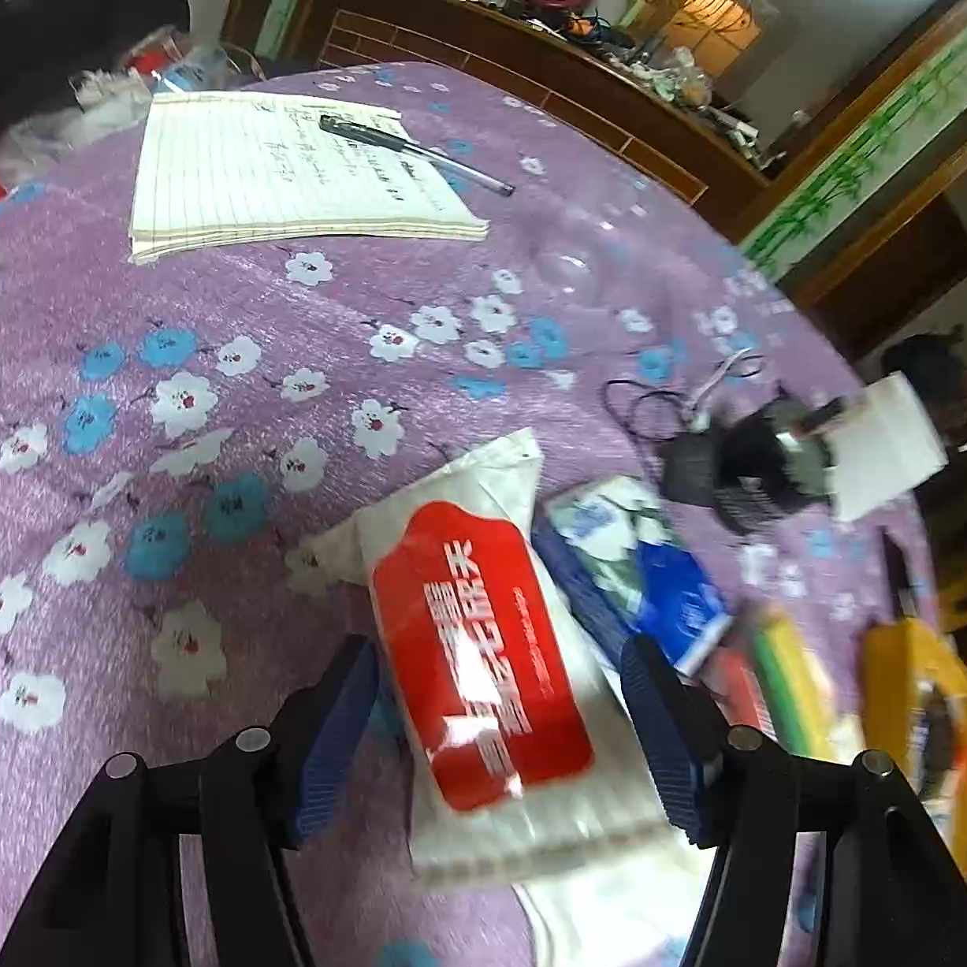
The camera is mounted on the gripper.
What's the red label's width? Answer in metres.
I'd say 0.039m.

Give me the range from the camera to the pen. Answer in metres.
0.229m.

Estimate the real-world distance between the red label at pixel x=463, y=617 and the pen at pixel x=336, y=126. Answer in metres.
Estimated: 0.317m.

